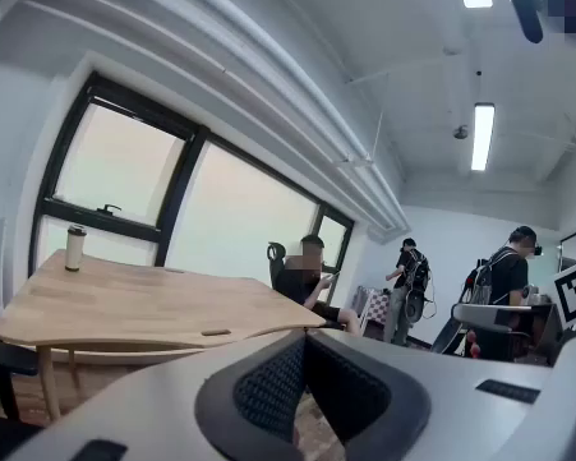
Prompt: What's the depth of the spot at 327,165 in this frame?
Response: 184.7 cm

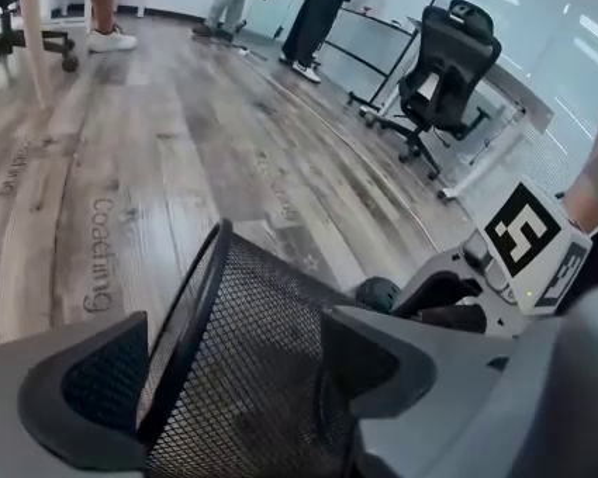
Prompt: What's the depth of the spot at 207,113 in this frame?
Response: 57.1 cm

